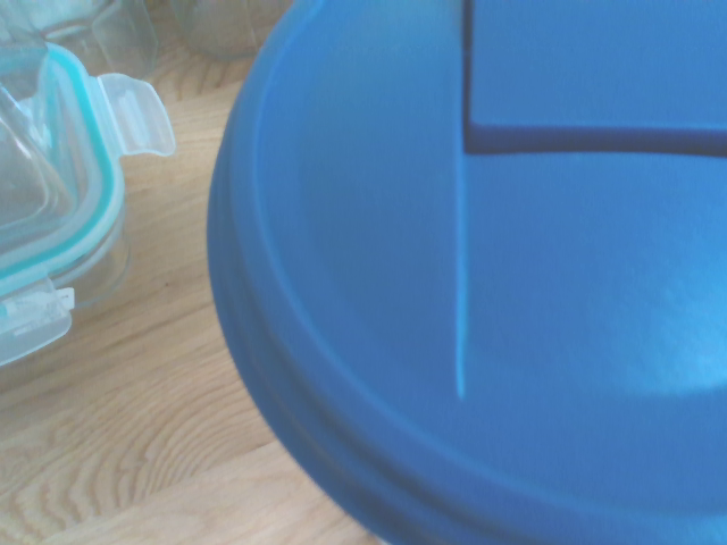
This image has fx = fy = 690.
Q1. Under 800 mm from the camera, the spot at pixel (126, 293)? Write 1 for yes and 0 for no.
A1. 1

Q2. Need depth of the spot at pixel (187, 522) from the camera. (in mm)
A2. 294 mm.

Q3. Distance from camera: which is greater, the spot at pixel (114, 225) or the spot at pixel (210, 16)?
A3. The spot at pixel (210, 16).

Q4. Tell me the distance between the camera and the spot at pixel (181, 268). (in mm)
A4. 349 mm.

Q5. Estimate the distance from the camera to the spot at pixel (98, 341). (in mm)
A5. 332 mm.

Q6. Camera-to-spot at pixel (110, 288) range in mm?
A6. 342 mm.

